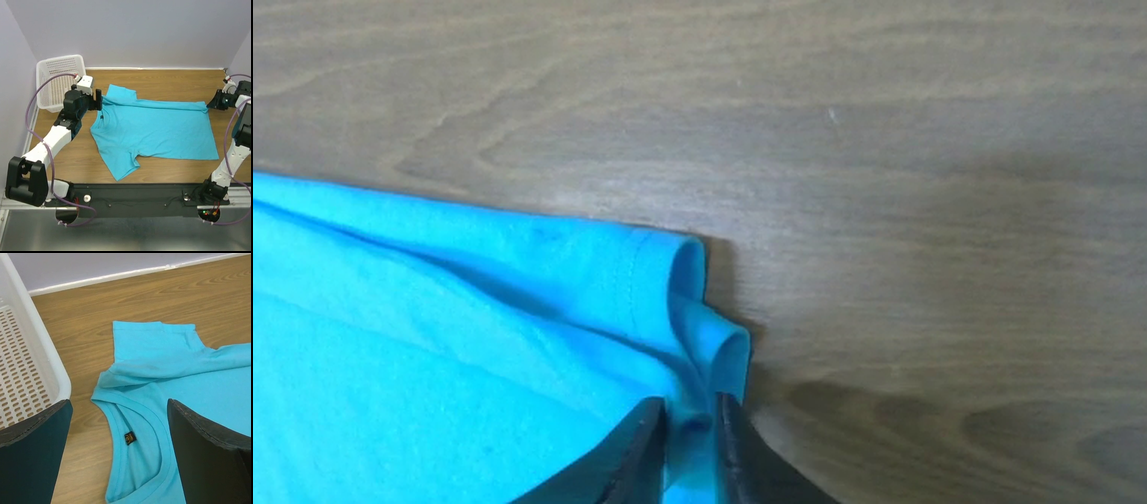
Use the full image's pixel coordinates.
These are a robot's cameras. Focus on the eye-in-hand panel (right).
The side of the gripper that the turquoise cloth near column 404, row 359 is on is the left.
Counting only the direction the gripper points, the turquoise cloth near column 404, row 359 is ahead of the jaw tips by 5.5 cm.
